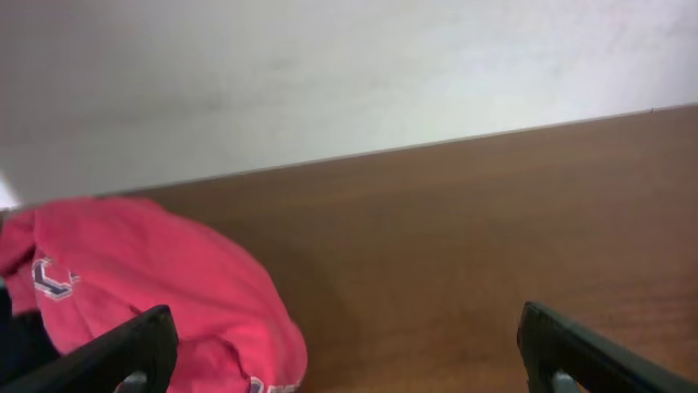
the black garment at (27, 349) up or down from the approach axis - down
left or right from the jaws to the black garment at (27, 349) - left
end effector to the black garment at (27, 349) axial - 0.104 m
